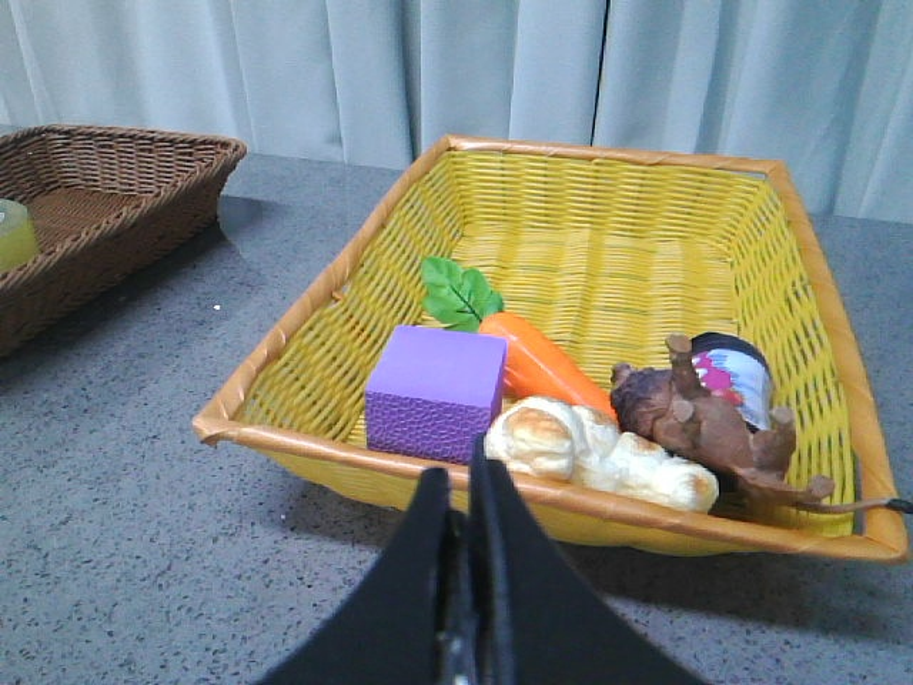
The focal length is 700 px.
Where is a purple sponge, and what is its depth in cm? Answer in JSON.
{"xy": [432, 393], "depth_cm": 31.9}
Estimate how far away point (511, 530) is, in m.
0.089
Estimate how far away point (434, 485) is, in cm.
10.2
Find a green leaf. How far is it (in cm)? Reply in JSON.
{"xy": [461, 298], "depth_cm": 43.2}
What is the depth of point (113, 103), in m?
0.876
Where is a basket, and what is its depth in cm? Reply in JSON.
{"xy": [619, 249], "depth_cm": 58.9}
